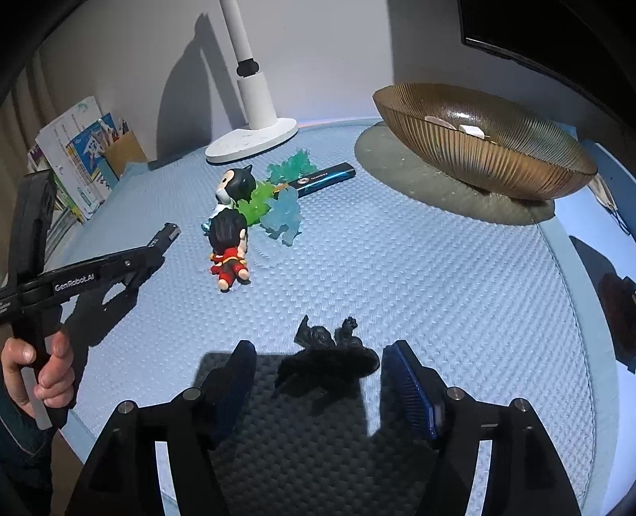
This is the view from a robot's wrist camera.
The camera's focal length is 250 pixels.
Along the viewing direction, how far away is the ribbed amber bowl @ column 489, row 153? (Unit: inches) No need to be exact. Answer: 5 in
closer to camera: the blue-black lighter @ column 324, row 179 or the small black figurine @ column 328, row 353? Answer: the small black figurine
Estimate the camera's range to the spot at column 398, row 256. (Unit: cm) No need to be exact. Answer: 16 cm
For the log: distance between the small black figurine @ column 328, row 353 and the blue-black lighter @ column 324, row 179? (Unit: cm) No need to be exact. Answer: 17 cm
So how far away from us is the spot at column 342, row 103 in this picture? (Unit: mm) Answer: 359 mm
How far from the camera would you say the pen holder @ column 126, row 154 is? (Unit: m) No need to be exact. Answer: 0.39 m
